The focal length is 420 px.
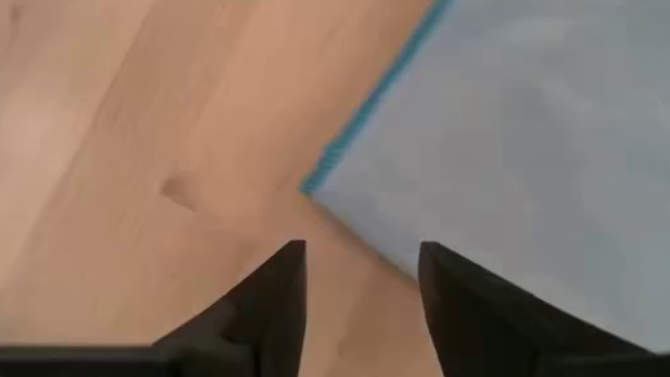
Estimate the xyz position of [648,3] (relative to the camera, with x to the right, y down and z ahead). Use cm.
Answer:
(12.7, -7.5, 17.5)

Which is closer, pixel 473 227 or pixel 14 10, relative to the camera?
pixel 473 227

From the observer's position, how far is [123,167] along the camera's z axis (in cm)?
18.2

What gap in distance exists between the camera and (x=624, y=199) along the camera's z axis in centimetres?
16.5

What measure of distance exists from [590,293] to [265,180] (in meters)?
0.135

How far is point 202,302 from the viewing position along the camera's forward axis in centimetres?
17.1

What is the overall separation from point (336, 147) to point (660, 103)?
129 millimetres

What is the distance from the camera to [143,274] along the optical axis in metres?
0.174

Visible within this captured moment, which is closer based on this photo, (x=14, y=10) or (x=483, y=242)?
(x=483, y=242)

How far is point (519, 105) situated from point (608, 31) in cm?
4.7

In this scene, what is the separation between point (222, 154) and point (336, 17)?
7.8 cm

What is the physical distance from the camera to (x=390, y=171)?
0.173 metres

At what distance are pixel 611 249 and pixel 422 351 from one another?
0.082 metres

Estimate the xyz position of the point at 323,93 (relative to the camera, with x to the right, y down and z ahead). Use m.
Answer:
(-0.005, -0.040, 0.180)

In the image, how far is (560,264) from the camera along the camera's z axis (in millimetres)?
163

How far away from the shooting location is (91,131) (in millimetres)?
185

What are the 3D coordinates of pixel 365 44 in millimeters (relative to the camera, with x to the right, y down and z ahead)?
(13, -62, 181)

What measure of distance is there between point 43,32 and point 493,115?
21.0 centimetres

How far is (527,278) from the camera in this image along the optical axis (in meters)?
0.163

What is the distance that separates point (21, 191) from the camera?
0.603ft
